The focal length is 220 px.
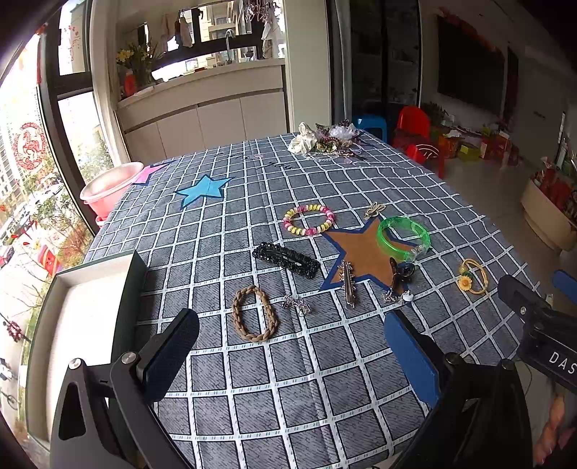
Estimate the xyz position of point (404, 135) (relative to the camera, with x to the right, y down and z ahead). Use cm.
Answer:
(87.9, -86.5, 141.9)

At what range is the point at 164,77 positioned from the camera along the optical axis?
4.166 ft

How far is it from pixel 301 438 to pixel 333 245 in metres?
0.219

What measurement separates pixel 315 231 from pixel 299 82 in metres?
1.266

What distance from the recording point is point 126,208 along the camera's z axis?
1.327 feet

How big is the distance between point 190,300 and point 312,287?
138 mm

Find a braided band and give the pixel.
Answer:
(254,314)

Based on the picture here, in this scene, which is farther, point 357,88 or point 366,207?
point 357,88

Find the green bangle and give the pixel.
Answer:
(403, 239)

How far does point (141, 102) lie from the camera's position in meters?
0.954

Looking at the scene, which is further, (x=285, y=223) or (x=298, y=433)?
(x=285, y=223)

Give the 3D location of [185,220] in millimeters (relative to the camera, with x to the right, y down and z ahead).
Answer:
(-177, -43, 341)

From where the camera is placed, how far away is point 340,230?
0.298 m

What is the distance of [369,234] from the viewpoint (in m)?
0.289

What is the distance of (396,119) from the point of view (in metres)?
1.550

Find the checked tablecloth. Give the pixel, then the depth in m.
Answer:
(252, 379), 0.167 m

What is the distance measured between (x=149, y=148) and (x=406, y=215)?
156.7 cm

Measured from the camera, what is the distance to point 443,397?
45 mm

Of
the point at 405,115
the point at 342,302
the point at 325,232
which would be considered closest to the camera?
the point at 342,302

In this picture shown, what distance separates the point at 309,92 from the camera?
1.145 meters

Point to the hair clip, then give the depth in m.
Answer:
[348,284], 0.226 m
